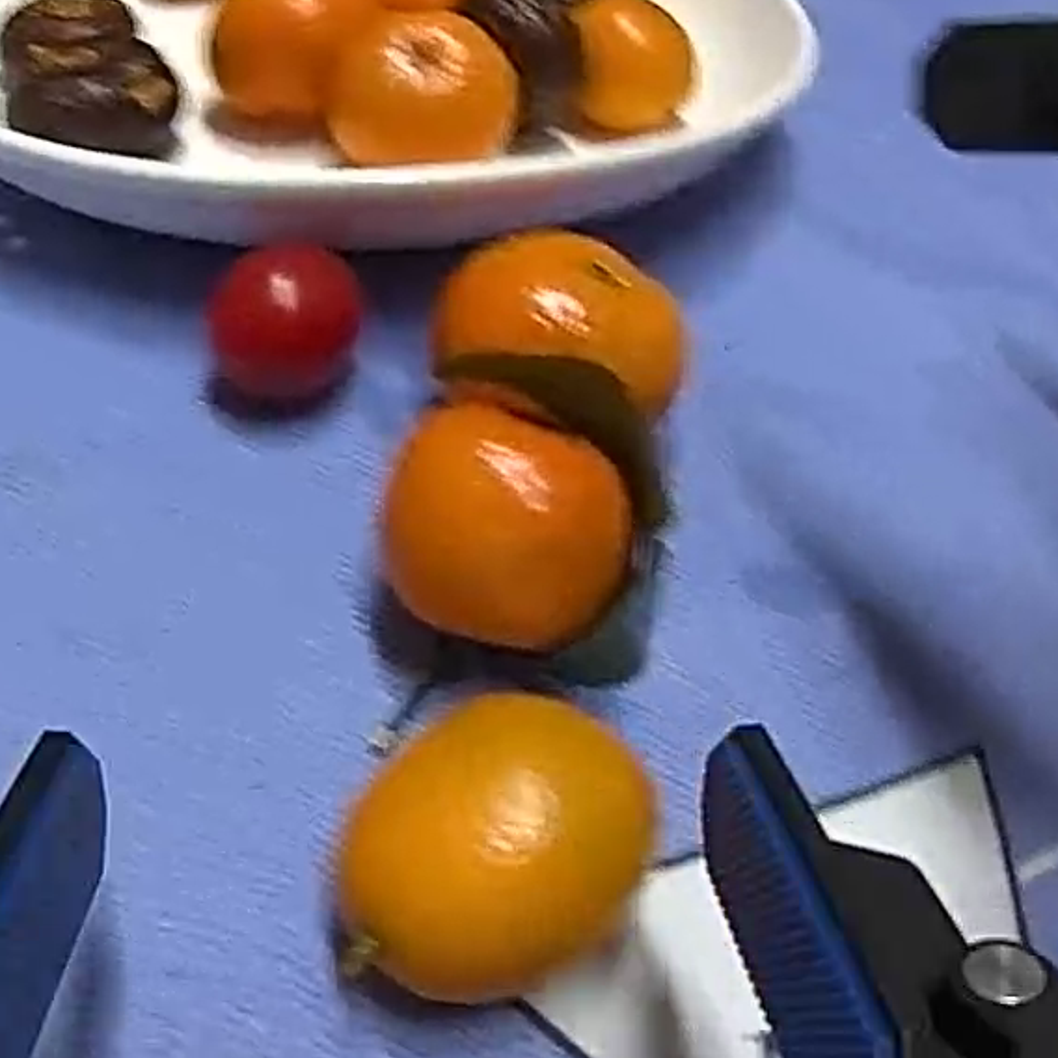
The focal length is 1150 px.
For grasp planning: is the width of the red tomato at (287, 313) less than 1 cm? Reply YES or NO.
NO

I need the oval orange fruit at (494, 852) at the white plate at (224, 187). Do I move it left or right in the picture?
left

Relative to the white plate at (224, 187), how far left/right, up/down and forward/back is the red tomato at (287, 313), using the camera's directions?
right by 1.3 cm / down by 2.5 cm / back by 0.5 cm

What is the depth of the oval orange fruit at (494, 852) relative to the red tomato at (287, 313), as seen from the camera: closer or farther?
closer

Considering only the vertical axis of the image, is the oval orange fruit at (494, 852) down or up from the red tomato at (287, 313)?
down

